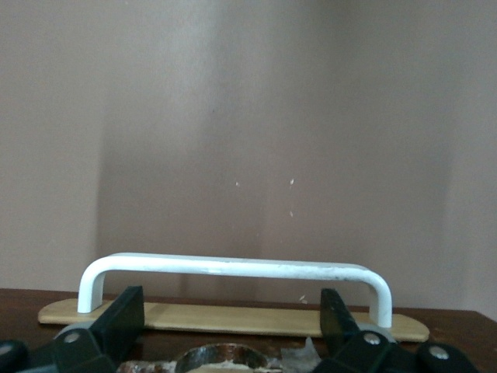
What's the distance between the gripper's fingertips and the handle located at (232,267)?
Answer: 2.2 centimetres
